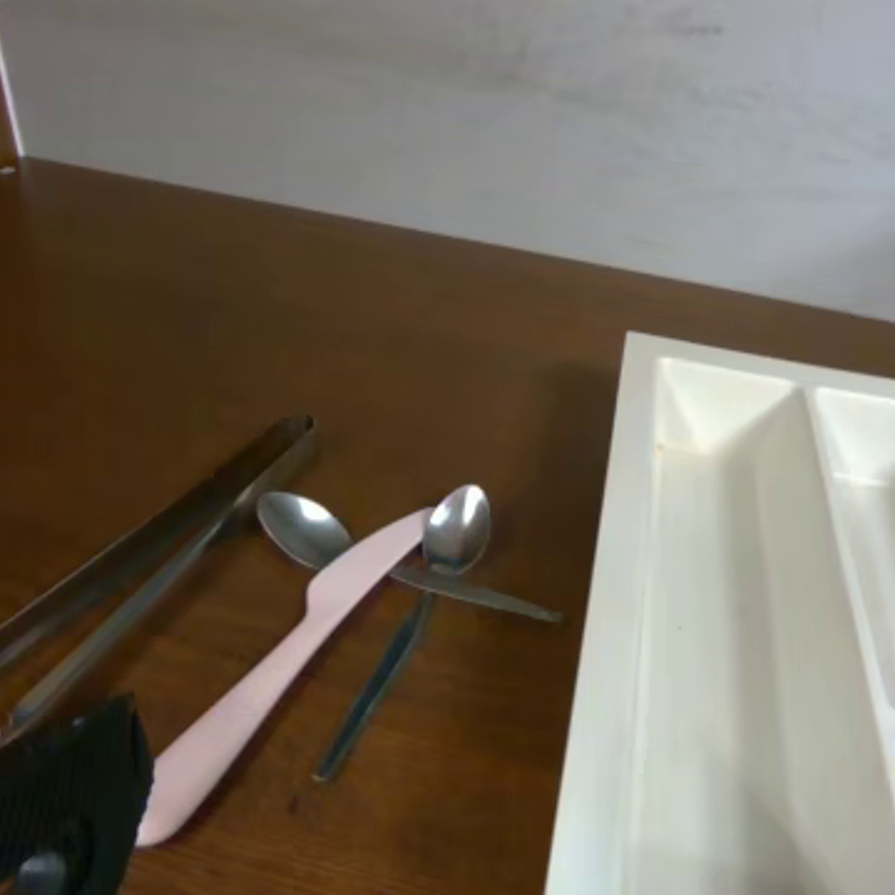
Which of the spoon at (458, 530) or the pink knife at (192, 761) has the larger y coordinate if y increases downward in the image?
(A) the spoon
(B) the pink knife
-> (B)
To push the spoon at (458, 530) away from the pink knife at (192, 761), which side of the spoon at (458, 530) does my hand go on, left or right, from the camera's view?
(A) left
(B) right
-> (A)
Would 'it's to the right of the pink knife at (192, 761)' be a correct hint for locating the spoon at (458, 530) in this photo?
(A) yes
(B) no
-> (A)
